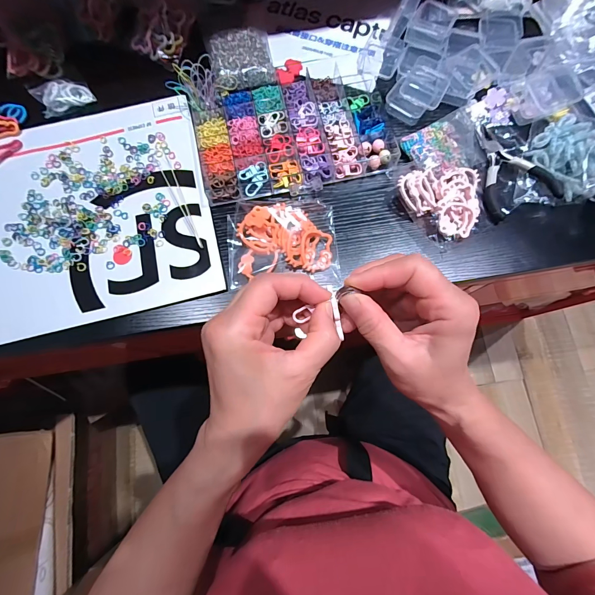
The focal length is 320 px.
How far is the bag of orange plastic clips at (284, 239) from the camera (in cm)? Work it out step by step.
Edge pixels: (227, 244), (336, 244)
Actual size parallel to the image plane ≈ 10.9 cm
Apparent size = 336 - 227 = 109 px
Depth = focal length · actual size / apparent size = 320 · 10.9 / 109 = 32.0 cm
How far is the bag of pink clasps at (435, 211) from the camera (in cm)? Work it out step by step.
Edge pixels: (403, 206), (483, 206)
Actual size parallel to the image plane ≈ 8.4 cm
Apparent size = 483 - 403 = 80 px
Depth = focal length · actual size / apparent size = 320 · 8.4 / 80 = 33.6 cm
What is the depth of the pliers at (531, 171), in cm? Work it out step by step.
Edge pixels: (497, 126), (497, 223)
Actual size parallel to the image plane ≈ 10.4 cm
Apparent size = 223 - 126 = 97 px
Depth = focal length · actual size / apparent size = 320 · 10.4 / 97 = 34.3 cm
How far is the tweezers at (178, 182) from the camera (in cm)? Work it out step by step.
Edge pixels: (173, 170), (201, 247)
Actual size parallel to the image plane ≈ 8.7 cm
Apparent size = √((201 - 173)² + (247 - 170)²) = 82 px
Depth = focal length · actual size / apparent size = 320 · 8.7 / 82 = 34.0 cm
